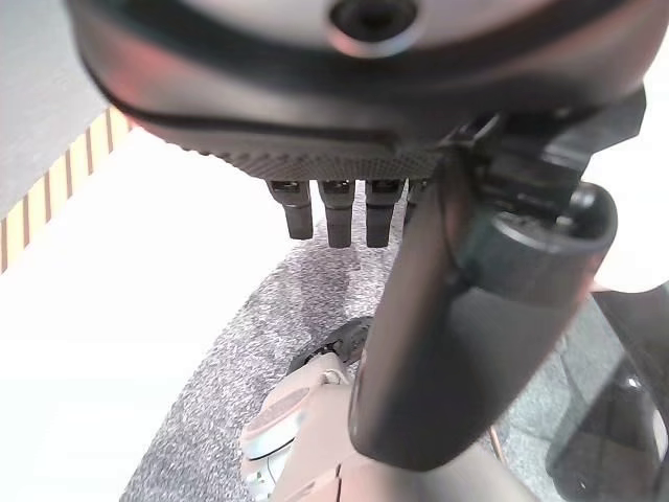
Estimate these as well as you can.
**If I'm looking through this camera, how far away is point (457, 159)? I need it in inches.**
Around 2.4 in.

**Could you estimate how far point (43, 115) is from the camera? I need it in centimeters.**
Around 60.8 cm.

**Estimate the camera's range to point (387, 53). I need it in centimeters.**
Around 5.0 cm.

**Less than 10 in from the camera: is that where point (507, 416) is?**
No.

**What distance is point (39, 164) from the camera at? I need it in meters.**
Around 0.588 m.

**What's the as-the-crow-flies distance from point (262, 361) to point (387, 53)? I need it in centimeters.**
Around 56.8 cm.

